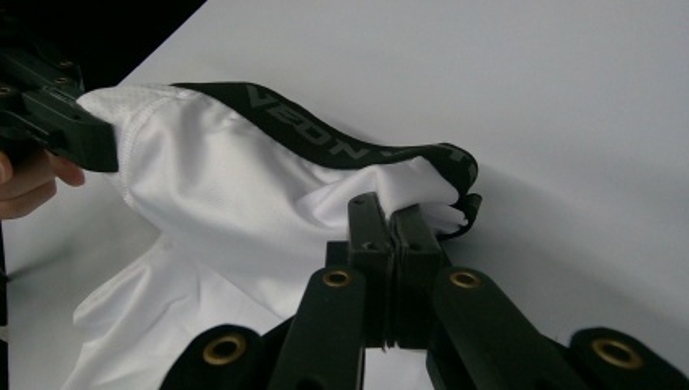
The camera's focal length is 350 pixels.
**Question:** farther from camera: the surface at 200,312 than the surface at 624,112?
**Answer:** Yes

**Question:** farther from camera: the surface at 307,254 than the surface at 502,69?
**Answer:** No

**Question:** farther from camera: the surface at 60,62 than the surface at 322,140?
**Answer:** Yes

**Question:** What distance is the surface at 148,64 from the camera at?
**Answer:** The camera is 506 mm from the surface at 148,64.

**Question:** Could you tell me how far apart the surface at 502,69 and the surface at 322,140 really are?
**Answer:** Straight line: 130 mm.

**Question:** What is the direct line distance between the surface at 307,254 and the surface at 200,312?
**Answer:** Straight line: 129 mm.

